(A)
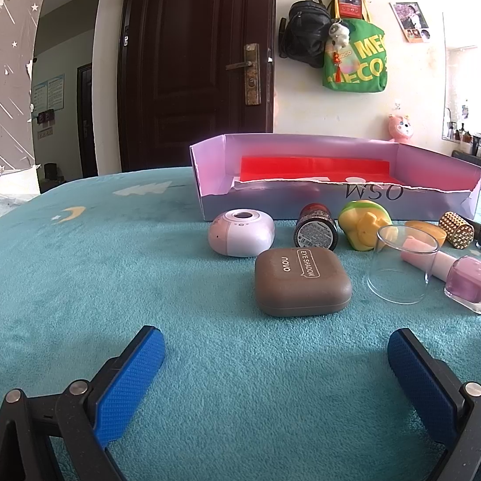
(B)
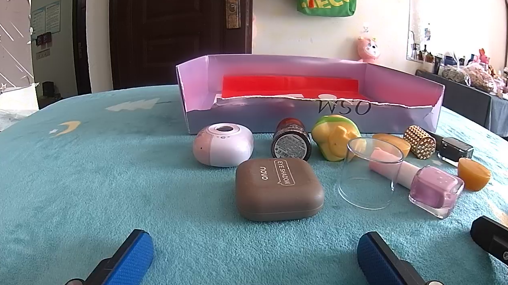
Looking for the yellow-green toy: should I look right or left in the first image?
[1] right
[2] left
[1] right
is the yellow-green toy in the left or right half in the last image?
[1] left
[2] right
[2] right
